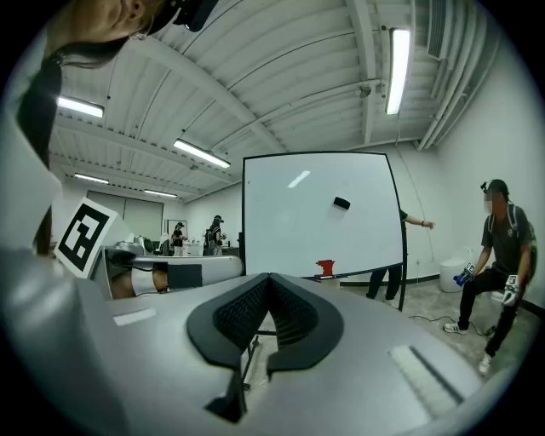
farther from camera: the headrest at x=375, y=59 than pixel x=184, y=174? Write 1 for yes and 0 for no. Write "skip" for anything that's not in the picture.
skip
